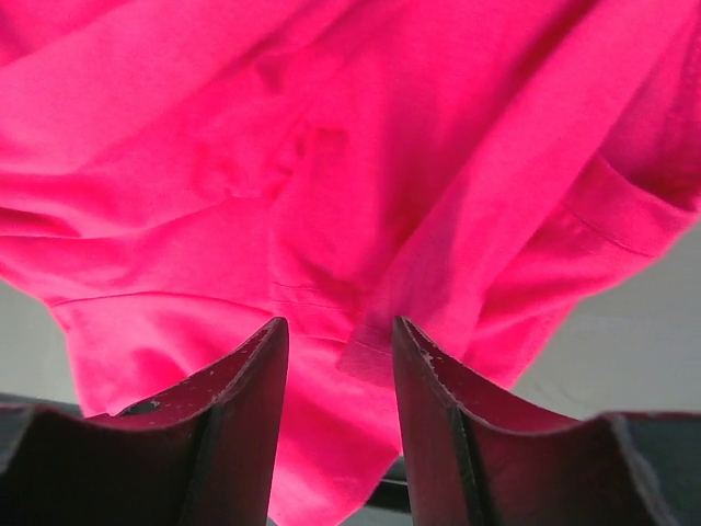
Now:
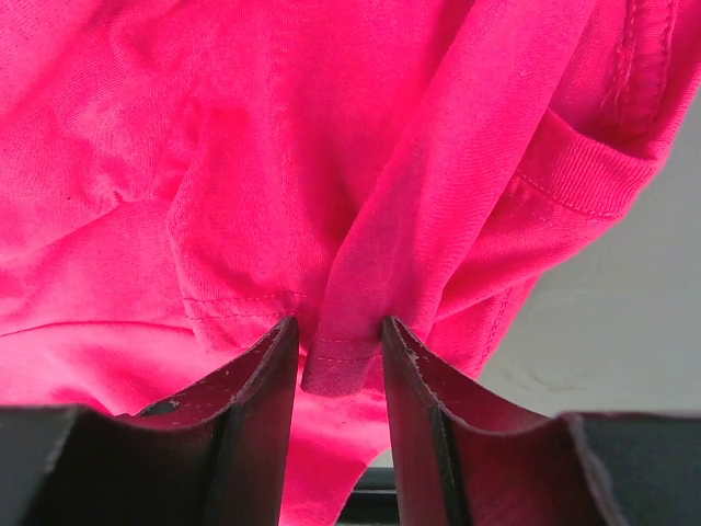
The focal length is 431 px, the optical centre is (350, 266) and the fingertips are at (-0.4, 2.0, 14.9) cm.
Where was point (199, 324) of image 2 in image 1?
[279, 307]
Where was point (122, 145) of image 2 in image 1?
[238, 150]
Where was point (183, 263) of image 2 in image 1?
[275, 253]
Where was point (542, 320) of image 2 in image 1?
[577, 341]
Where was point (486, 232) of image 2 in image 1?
[536, 258]
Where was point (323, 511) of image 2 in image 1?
[358, 487]
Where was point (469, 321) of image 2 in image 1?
[512, 336]
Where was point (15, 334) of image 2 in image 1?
[117, 297]
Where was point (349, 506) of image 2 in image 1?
[381, 489]
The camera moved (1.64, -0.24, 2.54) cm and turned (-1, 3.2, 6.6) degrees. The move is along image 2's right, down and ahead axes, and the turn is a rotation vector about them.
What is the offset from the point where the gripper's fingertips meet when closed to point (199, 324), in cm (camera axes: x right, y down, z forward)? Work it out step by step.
Match in image 1: (279, 307)
Lens distortion: small
Without the rotation = (279, 307) rotated by (1, -3.2, -6.6) degrees = (259, 309)
Parallax in x = 259 - 199 = 60 px
Pixels from centre = 259 - 350 = -91 px
Depth = (focal length * move right - pixels from centre * move ahead) / parallax = (431 * 1.64 - (-91) * 2.54) / 60 = (706.84 - (-231.14)) / 60 = 937.98 / 60 = 15.6 cm
Right of the camera = (x - centre x) * depth / focal length = (199 - 350) * 15.6 / 431 = -5.5 cm
Down from the camera = (y - centre y) * depth / focal length = (324 - 266) * 15.6 / 431 = 2.1 cm
Offset = (right, down, depth) - fingertips = (-5.5, 2.1, 15.6) - (-0.4, 2.0, 14.9) = (-5.1, 0.1, 0.7) cm
Between the fingers? no
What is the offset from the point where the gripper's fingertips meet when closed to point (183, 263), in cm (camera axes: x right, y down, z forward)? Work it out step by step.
Match in image 1: (275, 253)
Lens distortion: small
Without the rotation = (275, 253) rotated by (1, -3.2, -6.6) degrees = (248, 255)
Parallax in x = 248 - 183 = 65 px
Pixels from centre = 248 - 350 = -102 px
Depth = (focal length * move right - pixels from centre * move ahead) / parallax = (431 * 1.64 - (-102) * 2.54) / 65 = (706.84 - (-259.08)) / 65 = 965.92 / 65 = 14.9 cm
Right of the camera = (x - centre x) * depth / focal length = (183 - 350) * 14.9 / 431 = -5.8 cm
Down from the camera = (y - centre y) * depth / focal length = (263 - 266) * 14.9 / 431 = -0.1 cm
Offset = (right, down, depth) - fingertips = (-5.8, -0.1, 14.9) - (-0.4, 2.0, 14.9) = (-5.4, -2.1, 0.0) cm
Between the fingers? no
